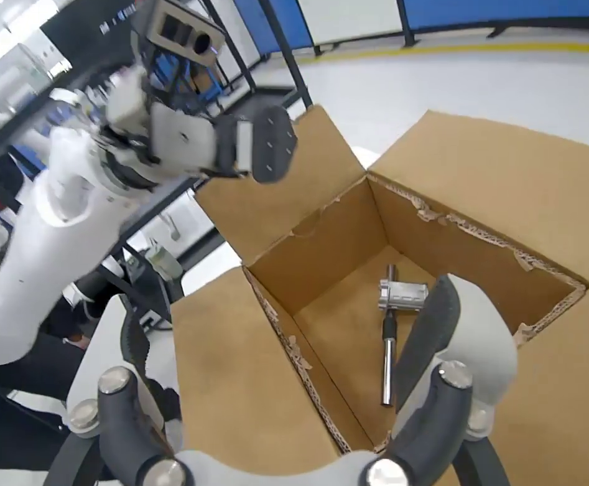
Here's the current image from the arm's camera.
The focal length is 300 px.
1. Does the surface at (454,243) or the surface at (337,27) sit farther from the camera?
The surface at (337,27).
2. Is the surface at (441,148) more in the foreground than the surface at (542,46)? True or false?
True.
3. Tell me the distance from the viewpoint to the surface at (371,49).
280.4 cm.
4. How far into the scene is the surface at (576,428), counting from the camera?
14.3 cm.
